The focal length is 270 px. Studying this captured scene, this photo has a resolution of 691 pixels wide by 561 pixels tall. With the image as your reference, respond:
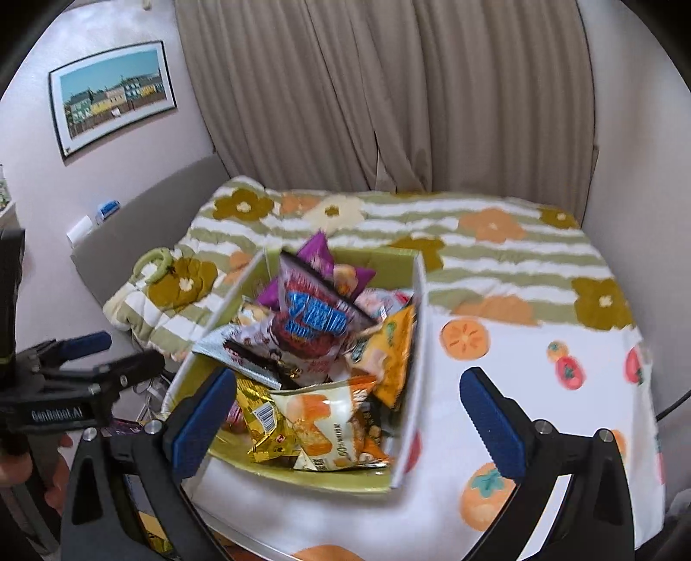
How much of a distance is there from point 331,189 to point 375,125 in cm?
49.8

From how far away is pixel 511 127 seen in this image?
925 millimetres

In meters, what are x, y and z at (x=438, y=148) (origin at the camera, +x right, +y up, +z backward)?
(0.464, 0.737, -1.141)

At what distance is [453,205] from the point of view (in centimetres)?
106.1

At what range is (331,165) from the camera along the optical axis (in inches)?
54.65

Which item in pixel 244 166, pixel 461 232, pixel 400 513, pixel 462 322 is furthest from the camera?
pixel 244 166

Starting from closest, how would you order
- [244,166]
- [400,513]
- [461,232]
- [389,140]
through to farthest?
[400,513], [461,232], [389,140], [244,166]

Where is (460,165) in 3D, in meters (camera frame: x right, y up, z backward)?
(0.576, 0.653, -1.138)

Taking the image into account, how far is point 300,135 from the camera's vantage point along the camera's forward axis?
4.224ft

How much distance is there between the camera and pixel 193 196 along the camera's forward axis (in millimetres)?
1187

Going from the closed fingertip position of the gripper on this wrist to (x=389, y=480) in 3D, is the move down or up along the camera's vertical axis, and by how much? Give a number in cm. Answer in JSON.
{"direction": "down", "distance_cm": 10.9}

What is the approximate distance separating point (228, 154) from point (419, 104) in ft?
3.729

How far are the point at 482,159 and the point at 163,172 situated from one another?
1.646 m

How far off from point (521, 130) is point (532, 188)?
337 mm

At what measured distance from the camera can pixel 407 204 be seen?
114.1cm

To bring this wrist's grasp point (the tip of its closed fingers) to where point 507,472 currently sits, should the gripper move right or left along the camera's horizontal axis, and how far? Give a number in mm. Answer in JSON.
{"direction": "right", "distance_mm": 54}

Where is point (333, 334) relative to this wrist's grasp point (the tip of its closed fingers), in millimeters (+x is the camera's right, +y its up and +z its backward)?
(-13, -1, -113)

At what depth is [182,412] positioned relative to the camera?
75 mm

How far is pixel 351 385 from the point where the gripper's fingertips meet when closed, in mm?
120

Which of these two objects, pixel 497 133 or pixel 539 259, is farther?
pixel 497 133

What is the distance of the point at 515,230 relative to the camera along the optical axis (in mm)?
889

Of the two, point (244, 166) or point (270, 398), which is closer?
point (270, 398)

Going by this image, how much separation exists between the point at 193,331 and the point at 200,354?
0.560m

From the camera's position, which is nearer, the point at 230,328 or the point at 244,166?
the point at 230,328

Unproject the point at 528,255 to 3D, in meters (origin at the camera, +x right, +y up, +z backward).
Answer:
(0.650, 0.140, -0.779)

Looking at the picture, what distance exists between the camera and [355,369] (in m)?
0.253

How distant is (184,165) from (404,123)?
1201 mm
